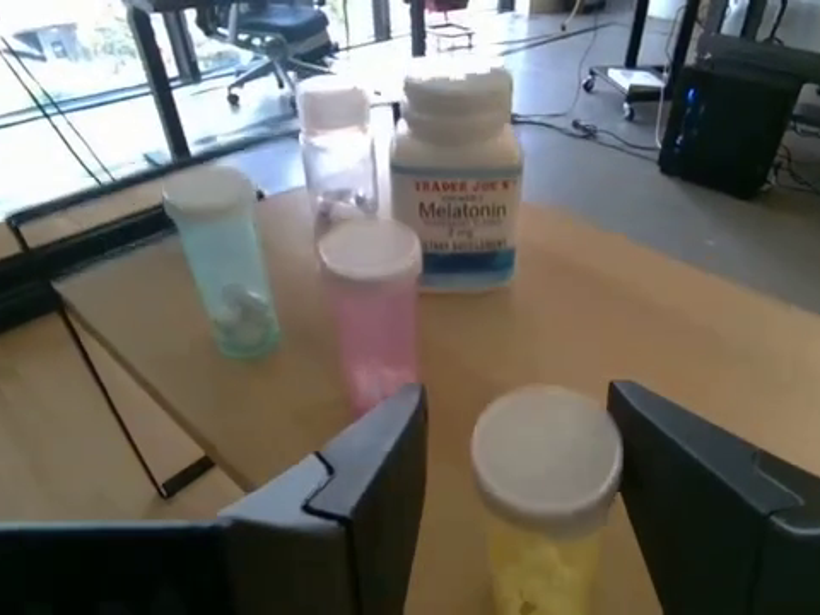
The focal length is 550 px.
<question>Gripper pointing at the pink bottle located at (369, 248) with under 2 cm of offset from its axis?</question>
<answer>No</answer>
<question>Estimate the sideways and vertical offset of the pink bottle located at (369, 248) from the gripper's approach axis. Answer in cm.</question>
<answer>Left 3.7 cm; up 2.1 cm</answer>
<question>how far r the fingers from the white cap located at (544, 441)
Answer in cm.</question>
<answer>2.2 cm</answer>
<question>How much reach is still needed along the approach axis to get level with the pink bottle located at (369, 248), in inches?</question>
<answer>1.6 in</answer>
